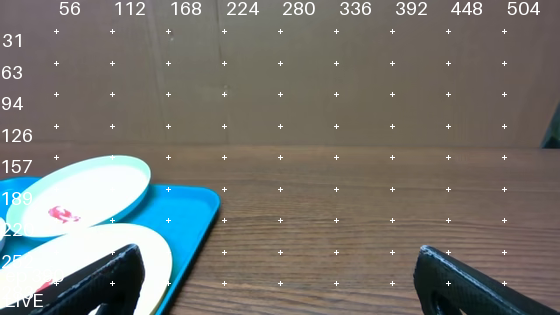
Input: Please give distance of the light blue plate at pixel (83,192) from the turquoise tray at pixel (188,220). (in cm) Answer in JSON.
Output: {"estimate_cm": 19.8}
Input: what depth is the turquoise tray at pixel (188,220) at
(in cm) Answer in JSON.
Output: {"estimate_cm": 39.9}
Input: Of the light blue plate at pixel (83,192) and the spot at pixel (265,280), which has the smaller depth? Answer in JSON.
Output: {"estimate": "spot at pixel (265,280)"}
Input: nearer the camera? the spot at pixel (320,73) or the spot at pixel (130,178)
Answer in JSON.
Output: {"estimate": "spot at pixel (130,178)"}
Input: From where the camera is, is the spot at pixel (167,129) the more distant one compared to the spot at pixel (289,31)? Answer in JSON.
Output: {"estimate": true}
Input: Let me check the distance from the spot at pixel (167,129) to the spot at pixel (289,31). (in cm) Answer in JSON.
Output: {"estimate_cm": 34.8}
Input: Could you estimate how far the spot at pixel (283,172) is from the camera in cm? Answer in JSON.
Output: {"estimate_cm": 52.3}
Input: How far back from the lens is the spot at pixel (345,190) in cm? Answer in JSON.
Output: {"estimate_cm": 46.5}
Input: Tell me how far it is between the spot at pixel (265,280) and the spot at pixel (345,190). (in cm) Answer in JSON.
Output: {"estimate_cm": 21.6}
